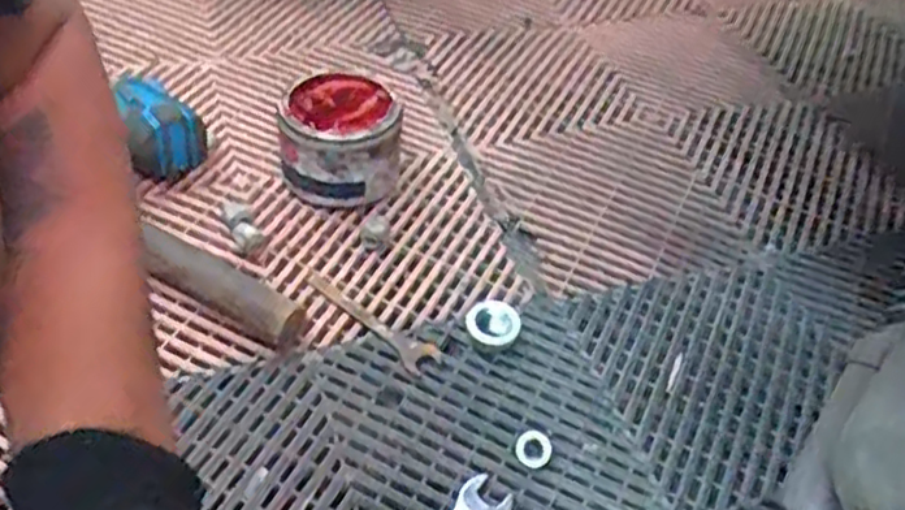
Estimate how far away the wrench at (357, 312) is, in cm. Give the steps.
Edge pixels: (309, 274), (421, 359)
Real size across the line of sight ~ 10.7 cm
Apparent size = sqrt((421 - 309)**2 + (359 - 274)**2) = 141 px
Focal length ~ 850 px
Depth = focal length * real size / apparent size = 850 * 10.7 / 141 = 64.5 cm
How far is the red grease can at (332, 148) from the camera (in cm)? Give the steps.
Edge pixels: (338, 72), (338, 208)
Real size across the line of sight ~ 11.9 cm
Apparent size = 208 - 72 = 136 px
Depth = focal length * real size / apparent size = 850 * 11.9 / 136 = 74.4 cm
